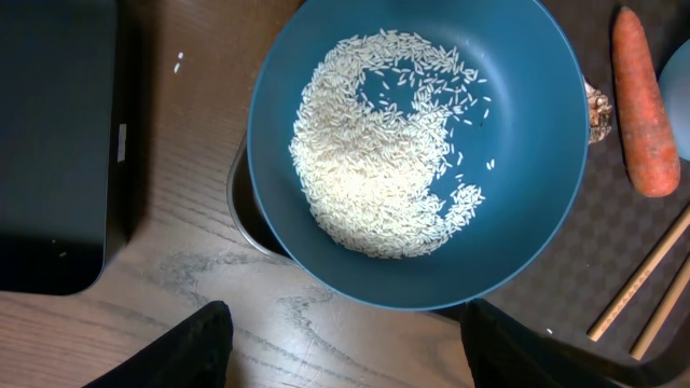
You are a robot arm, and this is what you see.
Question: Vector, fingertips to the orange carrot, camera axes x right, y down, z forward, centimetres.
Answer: (20.8, -8.0, 14.7)

